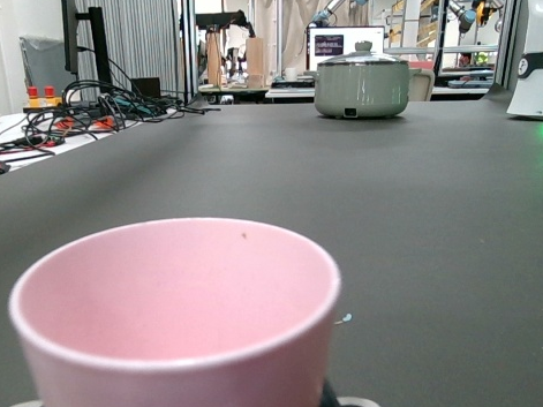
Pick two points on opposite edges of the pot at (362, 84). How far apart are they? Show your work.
Actual span ≈ 23.5 cm
Edge pixels: (316, 80), (409, 80)
Span in the image = 409 − 316 = 93 px
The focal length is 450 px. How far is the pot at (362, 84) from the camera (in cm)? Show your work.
Depth = focal length × actual span / span in the image = 450 × 23.5 / 93 = 113.7 cm
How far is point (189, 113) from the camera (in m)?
1.46
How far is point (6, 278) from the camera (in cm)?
29.9
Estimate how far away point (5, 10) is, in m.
2.38
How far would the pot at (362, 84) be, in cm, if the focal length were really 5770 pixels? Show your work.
Depth = focal length × actual span / span in the image = 5770 × 23.5 / 93 = 1458.0 cm
